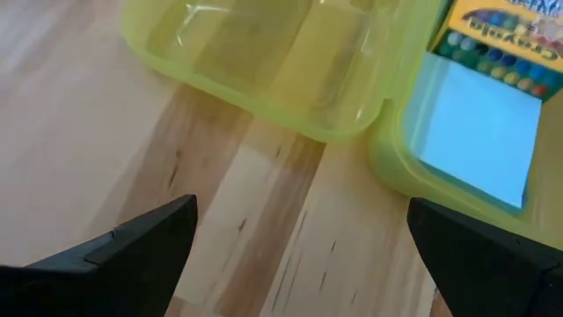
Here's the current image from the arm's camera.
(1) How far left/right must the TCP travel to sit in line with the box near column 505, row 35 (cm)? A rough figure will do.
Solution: 12 centimetres right or so.
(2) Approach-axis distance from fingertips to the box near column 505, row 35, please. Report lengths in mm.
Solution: About 87 millimetres along the axis.
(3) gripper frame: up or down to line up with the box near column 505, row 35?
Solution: Move up.
